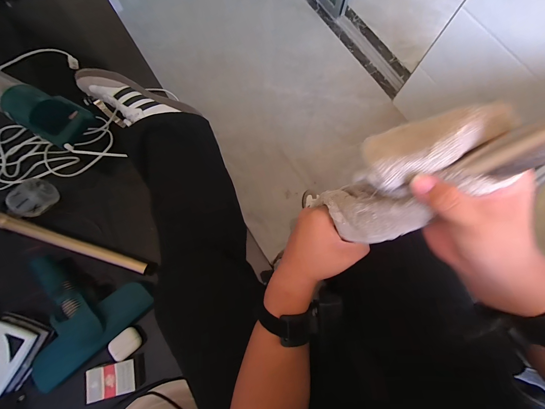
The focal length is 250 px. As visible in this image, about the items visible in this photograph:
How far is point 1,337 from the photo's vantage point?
0.426 meters

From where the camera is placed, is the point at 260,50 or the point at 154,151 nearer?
the point at 154,151

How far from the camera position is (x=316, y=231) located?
0.982 ft

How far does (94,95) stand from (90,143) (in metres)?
0.111

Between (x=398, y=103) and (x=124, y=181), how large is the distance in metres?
1.556

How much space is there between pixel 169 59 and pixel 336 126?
3.582ft

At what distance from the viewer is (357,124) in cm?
157.0

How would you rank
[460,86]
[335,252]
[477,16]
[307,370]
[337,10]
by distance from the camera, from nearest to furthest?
[335,252] → [307,370] → [477,16] → [460,86] → [337,10]

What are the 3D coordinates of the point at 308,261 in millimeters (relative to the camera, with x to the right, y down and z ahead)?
(43, 68, 298)

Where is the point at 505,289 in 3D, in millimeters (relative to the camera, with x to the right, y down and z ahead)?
(201, 73, 214)

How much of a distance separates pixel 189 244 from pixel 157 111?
31.8 centimetres

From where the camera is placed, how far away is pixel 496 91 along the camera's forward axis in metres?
1.085

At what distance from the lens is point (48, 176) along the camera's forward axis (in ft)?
1.915

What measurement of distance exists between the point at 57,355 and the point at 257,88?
5.191ft

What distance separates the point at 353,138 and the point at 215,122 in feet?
2.775

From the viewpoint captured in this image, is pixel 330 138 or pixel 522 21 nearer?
pixel 522 21

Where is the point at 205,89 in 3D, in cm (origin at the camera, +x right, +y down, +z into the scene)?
(-41.0, -70.8, 152.8)

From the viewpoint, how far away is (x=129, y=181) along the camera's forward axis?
746 millimetres

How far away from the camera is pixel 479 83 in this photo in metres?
1.119

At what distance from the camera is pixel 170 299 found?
0.436 meters

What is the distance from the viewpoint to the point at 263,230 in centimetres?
128.5

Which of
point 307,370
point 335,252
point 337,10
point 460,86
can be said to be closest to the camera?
point 335,252

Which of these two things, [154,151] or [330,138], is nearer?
[154,151]
